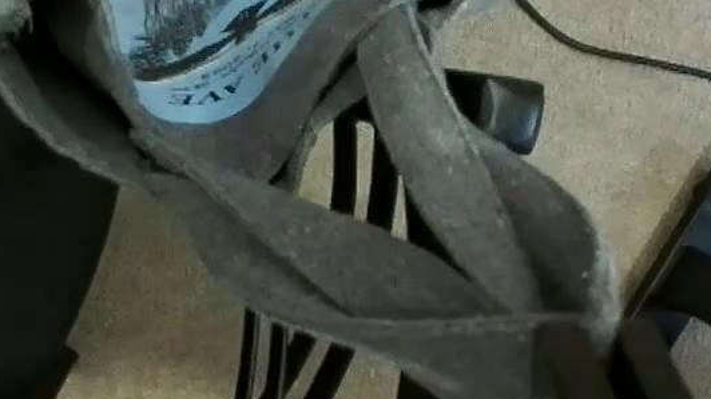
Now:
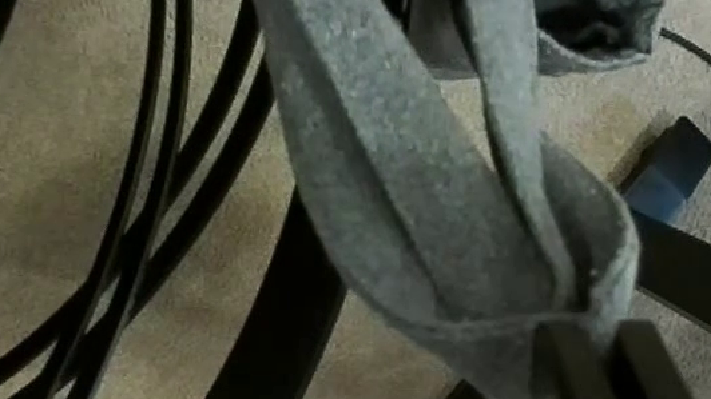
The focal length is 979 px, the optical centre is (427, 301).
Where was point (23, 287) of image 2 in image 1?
out of view
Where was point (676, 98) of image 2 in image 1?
out of view
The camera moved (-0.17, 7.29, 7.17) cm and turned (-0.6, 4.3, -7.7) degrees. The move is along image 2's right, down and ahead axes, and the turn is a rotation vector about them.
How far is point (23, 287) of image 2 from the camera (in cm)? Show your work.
Same point in image 1: out of view, so can't triangulate
Estimated depth ≈ 113.3 cm
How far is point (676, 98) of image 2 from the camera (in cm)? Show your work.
Same point in image 1: out of view, so can't triangulate
Estimated depth ≈ 131.8 cm
